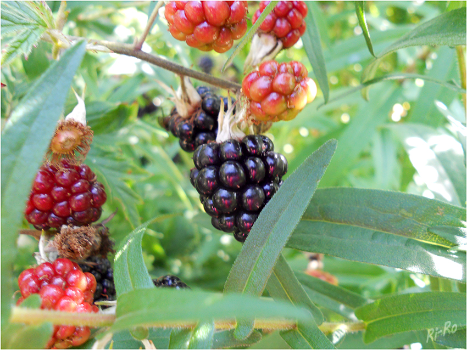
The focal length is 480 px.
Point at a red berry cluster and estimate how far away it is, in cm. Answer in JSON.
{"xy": [64, 196], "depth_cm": 10.5}
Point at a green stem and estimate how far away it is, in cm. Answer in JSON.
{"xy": [462, 71], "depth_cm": 13.0}
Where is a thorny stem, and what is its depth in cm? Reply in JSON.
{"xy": [111, 320], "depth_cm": 8.8}
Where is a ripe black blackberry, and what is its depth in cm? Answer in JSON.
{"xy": [237, 181], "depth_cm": 10.2}
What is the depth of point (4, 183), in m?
0.078
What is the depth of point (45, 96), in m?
0.081
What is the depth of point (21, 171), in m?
0.078
